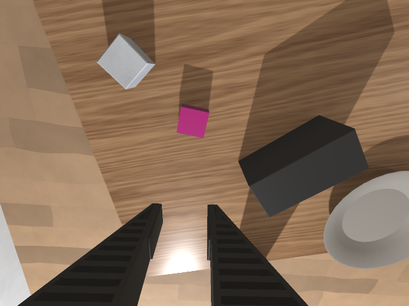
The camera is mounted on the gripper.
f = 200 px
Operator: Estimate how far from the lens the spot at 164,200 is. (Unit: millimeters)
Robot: Roughly 293 millimeters.
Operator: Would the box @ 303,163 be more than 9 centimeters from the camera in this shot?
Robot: yep
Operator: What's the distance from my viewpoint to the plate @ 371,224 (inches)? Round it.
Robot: Roughly 12 inches.
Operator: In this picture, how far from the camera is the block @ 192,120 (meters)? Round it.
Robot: It's about 0.23 meters away.
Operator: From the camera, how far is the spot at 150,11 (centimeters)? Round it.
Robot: Approximately 21 centimeters.
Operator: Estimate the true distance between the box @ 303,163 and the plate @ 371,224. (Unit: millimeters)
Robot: roughly 218 millimeters
